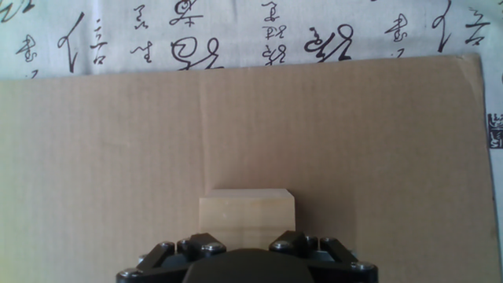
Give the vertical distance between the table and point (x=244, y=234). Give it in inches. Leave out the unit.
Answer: 3.6
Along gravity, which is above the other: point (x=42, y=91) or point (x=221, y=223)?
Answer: point (x=221, y=223)
